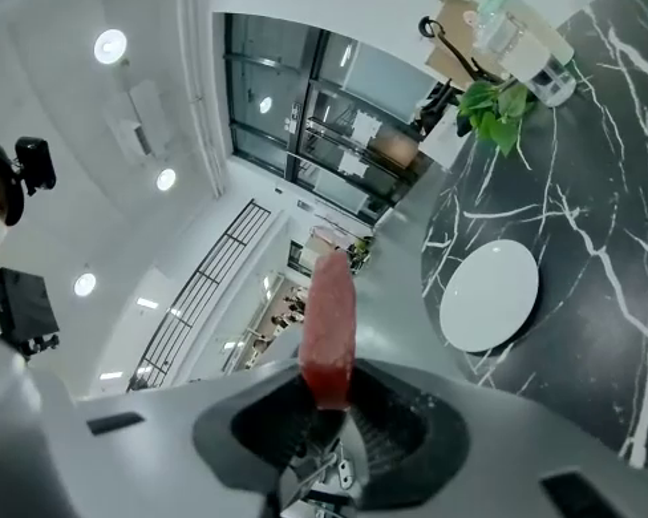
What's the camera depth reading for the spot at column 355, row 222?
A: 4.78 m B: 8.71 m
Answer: A
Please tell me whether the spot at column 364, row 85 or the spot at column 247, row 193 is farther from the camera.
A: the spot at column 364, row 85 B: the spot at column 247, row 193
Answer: B
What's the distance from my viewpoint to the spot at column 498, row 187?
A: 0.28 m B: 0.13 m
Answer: A
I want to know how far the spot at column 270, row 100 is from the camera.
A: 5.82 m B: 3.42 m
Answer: B
